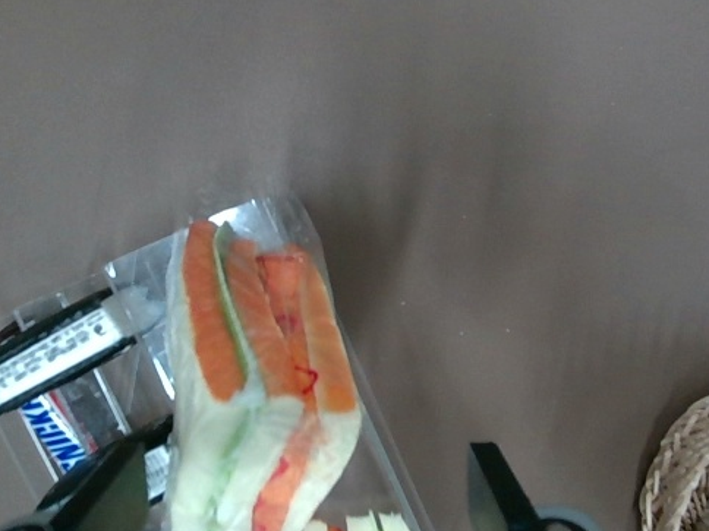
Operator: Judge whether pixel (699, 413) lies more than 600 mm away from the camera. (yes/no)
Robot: No
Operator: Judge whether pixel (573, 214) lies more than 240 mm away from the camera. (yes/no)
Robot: Yes
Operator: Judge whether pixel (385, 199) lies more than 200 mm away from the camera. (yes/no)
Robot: Yes
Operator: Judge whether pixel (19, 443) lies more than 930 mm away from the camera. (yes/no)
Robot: No
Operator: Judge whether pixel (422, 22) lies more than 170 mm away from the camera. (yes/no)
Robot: Yes
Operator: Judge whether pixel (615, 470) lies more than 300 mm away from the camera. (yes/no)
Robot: Yes
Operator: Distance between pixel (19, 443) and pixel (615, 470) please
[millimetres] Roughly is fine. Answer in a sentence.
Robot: I'd say 434 mm.
